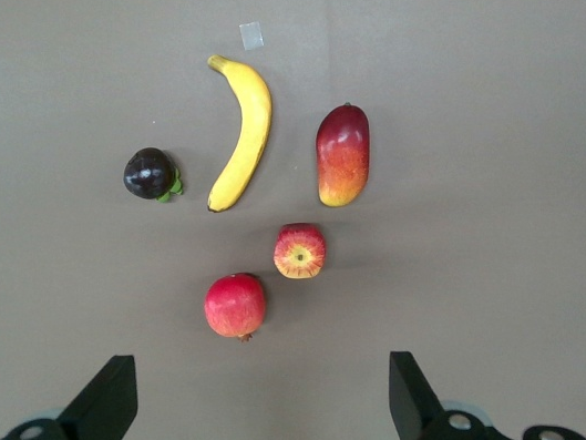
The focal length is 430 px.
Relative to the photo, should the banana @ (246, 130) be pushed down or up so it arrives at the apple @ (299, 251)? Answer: down
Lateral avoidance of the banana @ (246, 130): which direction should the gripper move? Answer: right
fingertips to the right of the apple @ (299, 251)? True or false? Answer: false
